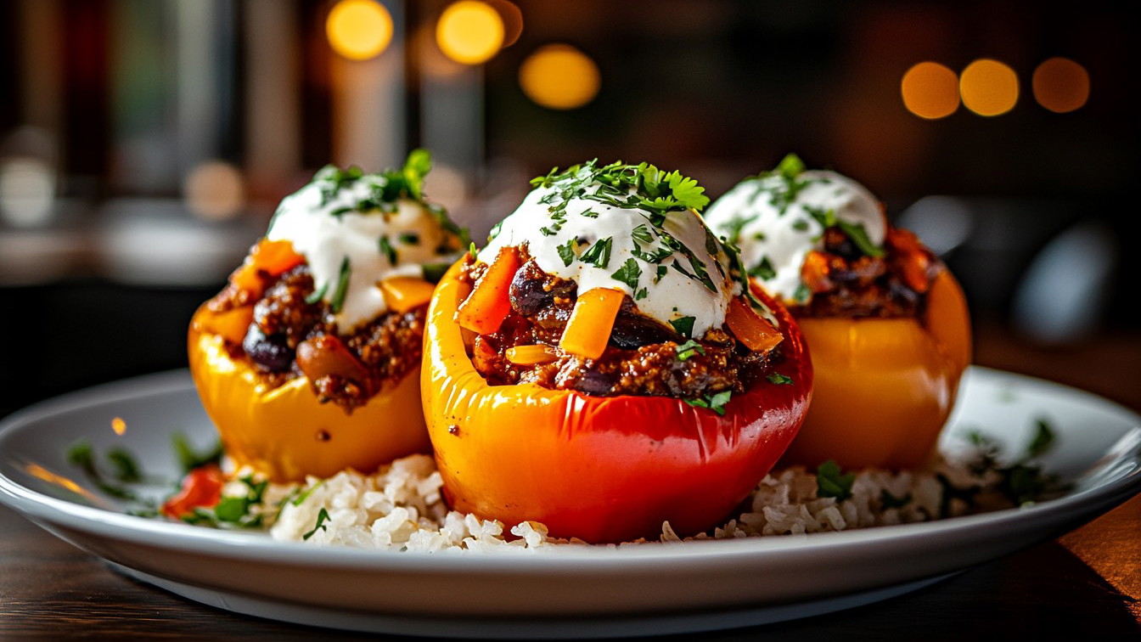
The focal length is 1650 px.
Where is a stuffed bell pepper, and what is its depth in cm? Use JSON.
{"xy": [607, 364], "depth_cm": 33.9}
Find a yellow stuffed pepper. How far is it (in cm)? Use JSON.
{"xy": [328, 328], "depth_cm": 40.1}
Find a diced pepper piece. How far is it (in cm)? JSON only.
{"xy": [491, 295], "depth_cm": 35.6}
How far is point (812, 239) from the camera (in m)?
0.415
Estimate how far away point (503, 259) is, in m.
0.360
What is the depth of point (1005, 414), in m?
0.501
